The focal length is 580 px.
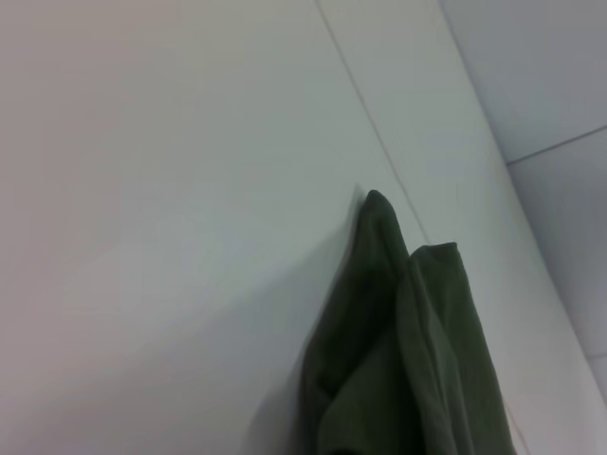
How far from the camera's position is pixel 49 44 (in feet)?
0.506

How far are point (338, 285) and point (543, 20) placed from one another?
696mm

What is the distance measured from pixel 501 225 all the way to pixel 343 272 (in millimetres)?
474

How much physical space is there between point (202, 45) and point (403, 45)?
36.6 cm

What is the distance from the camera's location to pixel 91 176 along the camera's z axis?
151 millimetres

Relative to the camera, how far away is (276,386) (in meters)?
0.190

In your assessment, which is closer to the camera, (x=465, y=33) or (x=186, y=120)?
(x=186, y=120)

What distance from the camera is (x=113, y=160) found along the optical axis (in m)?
0.160

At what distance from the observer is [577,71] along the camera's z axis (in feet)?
2.654

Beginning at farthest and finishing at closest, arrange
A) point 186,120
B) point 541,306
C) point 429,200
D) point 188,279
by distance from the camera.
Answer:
point 541,306 → point 429,200 → point 186,120 → point 188,279

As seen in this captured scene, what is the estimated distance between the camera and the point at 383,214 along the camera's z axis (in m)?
0.310

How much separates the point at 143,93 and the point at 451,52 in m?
0.719

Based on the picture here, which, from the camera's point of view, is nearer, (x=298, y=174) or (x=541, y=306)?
(x=298, y=174)

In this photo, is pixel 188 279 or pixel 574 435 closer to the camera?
pixel 188 279

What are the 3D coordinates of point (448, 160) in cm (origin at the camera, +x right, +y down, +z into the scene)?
(14.2, -6.7, 54.6)

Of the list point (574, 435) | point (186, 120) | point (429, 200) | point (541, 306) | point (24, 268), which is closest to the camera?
point (24, 268)

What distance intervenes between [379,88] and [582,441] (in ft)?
1.654

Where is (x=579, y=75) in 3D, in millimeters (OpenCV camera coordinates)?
(392, -217, 811)

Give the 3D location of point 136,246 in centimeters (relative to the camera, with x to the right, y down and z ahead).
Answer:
(-4.3, 0.4, 15.6)

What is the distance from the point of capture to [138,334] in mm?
147

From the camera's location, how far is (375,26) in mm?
473

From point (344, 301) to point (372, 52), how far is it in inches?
10.00

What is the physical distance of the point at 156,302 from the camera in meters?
0.156
